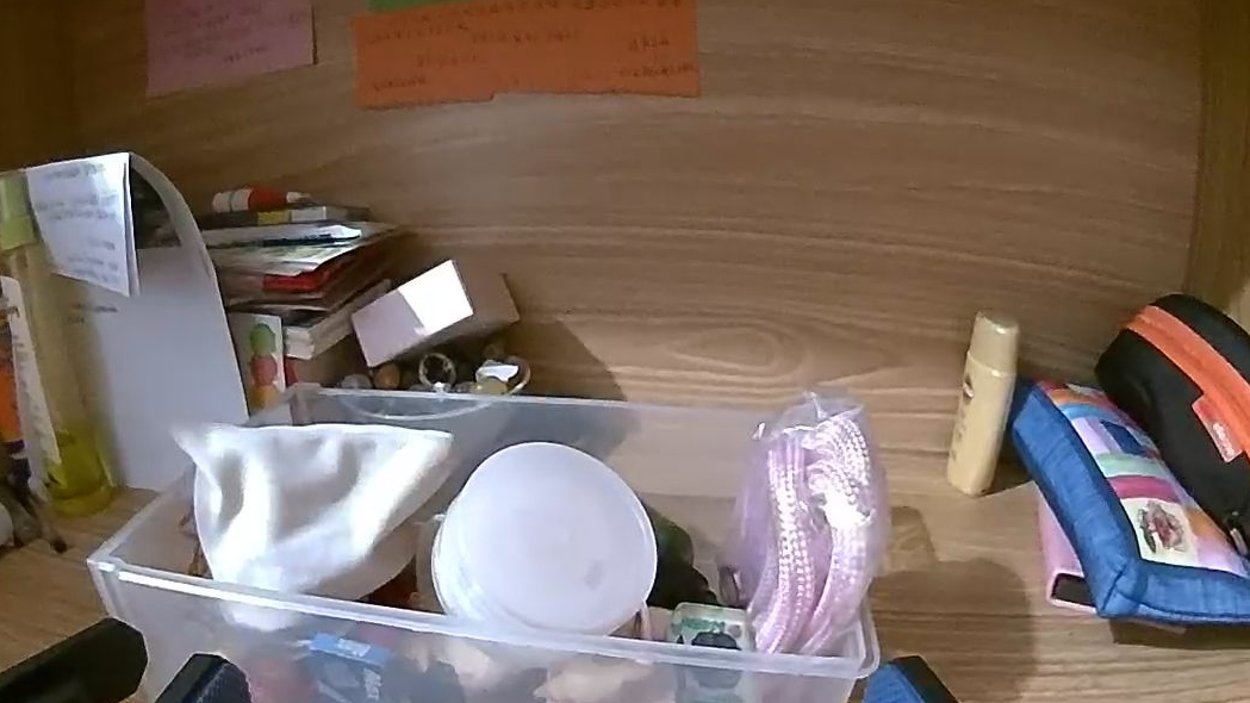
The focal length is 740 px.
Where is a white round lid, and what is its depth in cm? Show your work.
Location: (554, 541)
Edge pixels: (442, 528), (654, 545)
Span in the image = √((654 − 442)² + (545 − 528)²) = 213 px
Actual span ≈ 6.5 cm
Depth = focal length × actual span / span in the image = 740 × 6.5 / 213 = 22.6 cm
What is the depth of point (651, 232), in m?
0.408
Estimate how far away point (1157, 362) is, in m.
0.269
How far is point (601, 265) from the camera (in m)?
0.424
